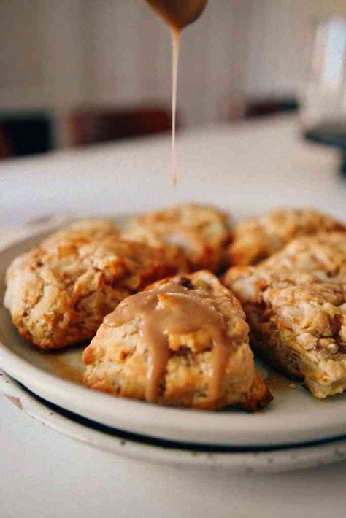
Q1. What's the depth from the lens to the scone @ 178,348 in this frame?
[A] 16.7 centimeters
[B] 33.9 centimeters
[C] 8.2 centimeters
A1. B

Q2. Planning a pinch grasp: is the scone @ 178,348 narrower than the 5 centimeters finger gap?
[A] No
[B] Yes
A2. A

